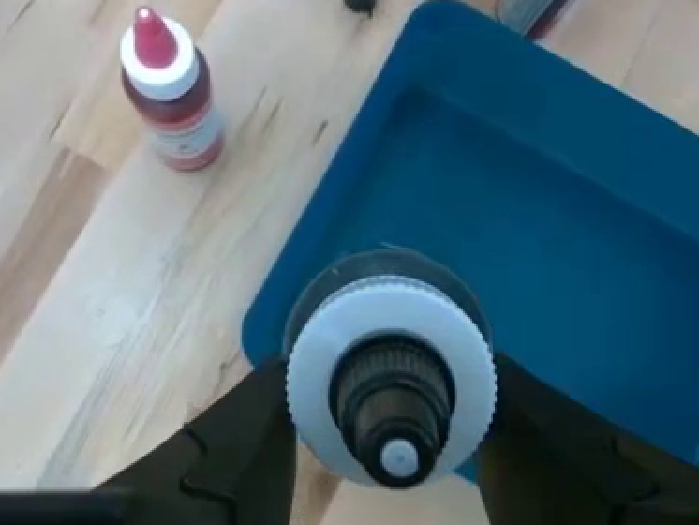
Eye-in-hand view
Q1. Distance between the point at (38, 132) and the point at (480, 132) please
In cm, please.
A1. Around 23.4 centimeters.

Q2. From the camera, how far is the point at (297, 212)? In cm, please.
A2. It's about 31.9 centimeters away.

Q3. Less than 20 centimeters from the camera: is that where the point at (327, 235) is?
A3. nope

